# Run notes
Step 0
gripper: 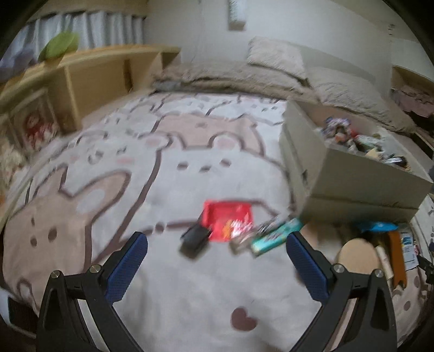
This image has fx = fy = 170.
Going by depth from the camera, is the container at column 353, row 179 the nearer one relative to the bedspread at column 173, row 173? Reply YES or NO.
YES

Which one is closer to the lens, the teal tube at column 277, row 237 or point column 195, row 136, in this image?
The closer one is the teal tube at column 277, row 237.

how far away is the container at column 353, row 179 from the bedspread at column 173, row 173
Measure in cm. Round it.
It comes to 27 centimeters.

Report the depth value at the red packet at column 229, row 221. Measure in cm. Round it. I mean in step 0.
It's about 21 centimeters away.

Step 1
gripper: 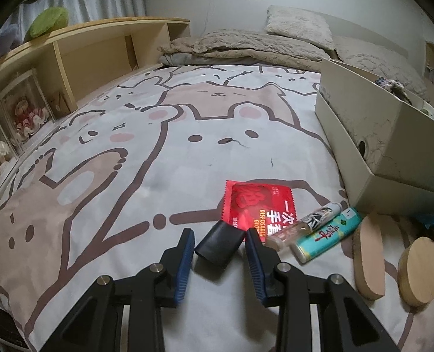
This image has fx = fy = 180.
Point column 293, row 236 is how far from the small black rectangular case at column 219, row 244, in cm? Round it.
Estimated: 6 centimeters.

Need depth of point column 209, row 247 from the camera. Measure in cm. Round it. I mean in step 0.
It's about 18 centimeters away.

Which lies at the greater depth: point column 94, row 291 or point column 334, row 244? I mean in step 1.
The more distant is point column 334, row 244.

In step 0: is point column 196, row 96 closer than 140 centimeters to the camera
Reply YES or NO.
YES

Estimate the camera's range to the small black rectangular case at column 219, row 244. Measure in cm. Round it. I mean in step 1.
11 centimeters, roughly.

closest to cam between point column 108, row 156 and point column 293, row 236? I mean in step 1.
Point column 293, row 236 is closer to the camera.

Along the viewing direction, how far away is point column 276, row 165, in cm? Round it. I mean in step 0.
Approximately 31 centimeters.

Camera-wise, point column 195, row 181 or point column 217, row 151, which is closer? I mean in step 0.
Point column 195, row 181 is closest.

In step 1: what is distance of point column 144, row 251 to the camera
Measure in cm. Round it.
Estimated at 12 centimeters.

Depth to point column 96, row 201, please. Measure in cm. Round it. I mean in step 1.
Estimated at 16 centimeters.

